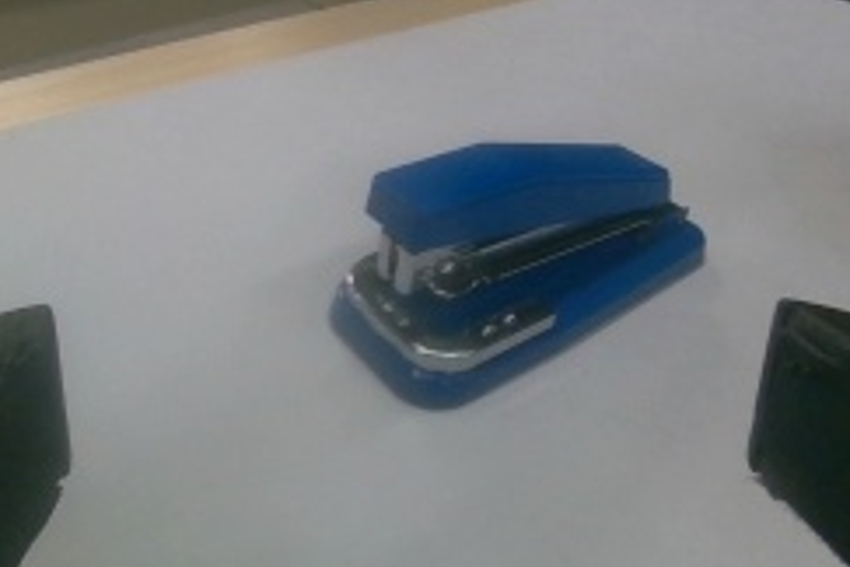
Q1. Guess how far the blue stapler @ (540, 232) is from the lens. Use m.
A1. About 0.232 metres.

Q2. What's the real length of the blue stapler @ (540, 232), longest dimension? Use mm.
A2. About 116 millimetres.

